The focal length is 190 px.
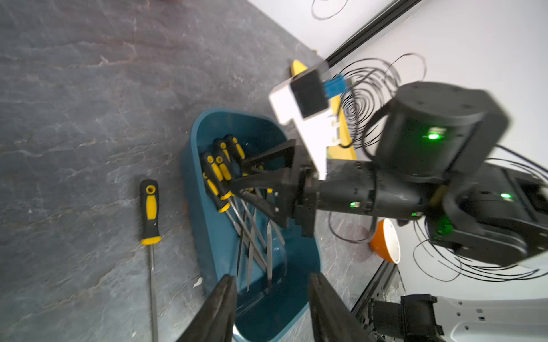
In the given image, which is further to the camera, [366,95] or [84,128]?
[366,95]

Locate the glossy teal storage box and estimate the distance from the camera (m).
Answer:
(207, 234), 0.178 m

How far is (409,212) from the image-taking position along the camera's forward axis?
0.187m

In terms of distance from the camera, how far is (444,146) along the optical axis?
0.138 m

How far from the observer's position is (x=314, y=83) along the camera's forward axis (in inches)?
6.04

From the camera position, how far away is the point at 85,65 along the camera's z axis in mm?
200

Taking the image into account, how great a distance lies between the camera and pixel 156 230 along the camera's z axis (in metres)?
0.194

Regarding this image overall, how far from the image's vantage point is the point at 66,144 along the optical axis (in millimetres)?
174

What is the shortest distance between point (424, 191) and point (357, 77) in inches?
27.90

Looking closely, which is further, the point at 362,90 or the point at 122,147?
the point at 362,90

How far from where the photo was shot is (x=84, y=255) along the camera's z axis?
16.3 centimetres

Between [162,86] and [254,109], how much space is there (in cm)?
16.4

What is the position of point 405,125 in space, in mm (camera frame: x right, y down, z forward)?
(100, -33, 143)

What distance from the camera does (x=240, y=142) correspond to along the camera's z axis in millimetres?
311

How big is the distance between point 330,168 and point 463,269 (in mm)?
697

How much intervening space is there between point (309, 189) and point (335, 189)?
0.035 metres

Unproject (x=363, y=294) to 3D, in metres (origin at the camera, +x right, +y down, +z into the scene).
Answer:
(0.224, 0.279, 0.467)

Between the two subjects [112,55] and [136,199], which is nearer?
[136,199]
